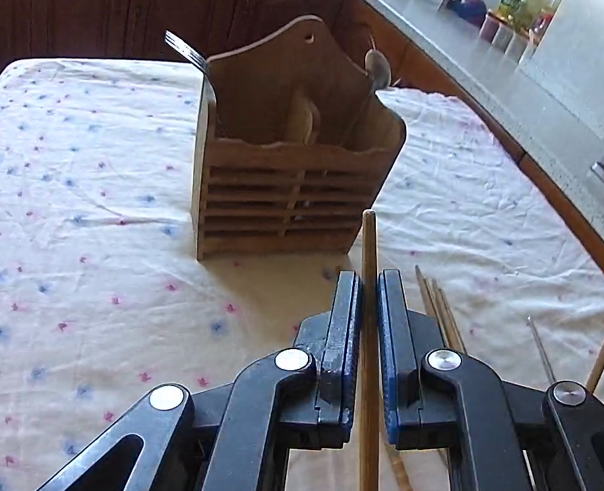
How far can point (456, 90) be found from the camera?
2.476 feet

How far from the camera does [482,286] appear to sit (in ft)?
1.287

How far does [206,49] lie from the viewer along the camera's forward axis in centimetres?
124.4

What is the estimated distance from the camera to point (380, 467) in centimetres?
24.8

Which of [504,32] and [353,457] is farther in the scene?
[504,32]

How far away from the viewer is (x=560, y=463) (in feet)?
0.159

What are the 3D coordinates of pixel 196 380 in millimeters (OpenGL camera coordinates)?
(-73, -93, -262)

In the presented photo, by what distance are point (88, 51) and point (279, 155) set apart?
124.3 centimetres

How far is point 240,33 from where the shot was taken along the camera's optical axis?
1230 mm

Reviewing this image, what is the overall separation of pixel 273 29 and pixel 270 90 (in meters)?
1.129

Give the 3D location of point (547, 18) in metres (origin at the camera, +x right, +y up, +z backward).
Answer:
(0.734, 0.671, -0.924)

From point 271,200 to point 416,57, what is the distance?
0.764m

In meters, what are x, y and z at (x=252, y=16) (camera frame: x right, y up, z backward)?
(-0.188, 0.743, -1.189)

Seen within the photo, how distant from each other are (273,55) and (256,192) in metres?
0.102

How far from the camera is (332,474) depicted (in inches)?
9.38

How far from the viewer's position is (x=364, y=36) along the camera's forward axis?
43.02 inches

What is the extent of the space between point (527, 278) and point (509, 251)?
4.3 centimetres

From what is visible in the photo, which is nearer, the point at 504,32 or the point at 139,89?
the point at 139,89

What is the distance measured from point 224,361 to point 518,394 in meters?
0.238

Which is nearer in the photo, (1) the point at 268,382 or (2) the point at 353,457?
(1) the point at 268,382

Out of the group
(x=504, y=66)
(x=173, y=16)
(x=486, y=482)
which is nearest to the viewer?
(x=486, y=482)

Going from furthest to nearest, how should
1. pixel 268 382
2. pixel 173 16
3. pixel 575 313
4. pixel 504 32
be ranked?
pixel 173 16, pixel 504 32, pixel 575 313, pixel 268 382

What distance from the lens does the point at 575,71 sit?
76.5 centimetres
